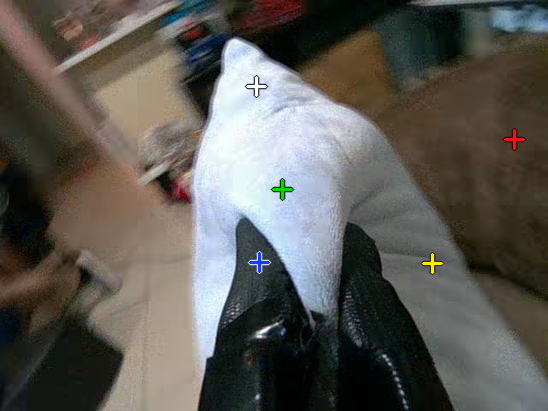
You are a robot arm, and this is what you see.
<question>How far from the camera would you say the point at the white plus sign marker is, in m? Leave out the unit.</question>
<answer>0.149</answer>
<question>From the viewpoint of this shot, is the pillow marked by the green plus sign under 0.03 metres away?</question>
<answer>No</answer>
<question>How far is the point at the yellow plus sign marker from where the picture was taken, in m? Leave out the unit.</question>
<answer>0.123</answer>
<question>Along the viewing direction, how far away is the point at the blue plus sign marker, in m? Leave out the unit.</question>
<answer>0.064</answer>
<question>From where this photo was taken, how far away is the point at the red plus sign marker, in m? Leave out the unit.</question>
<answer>0.481</answer>
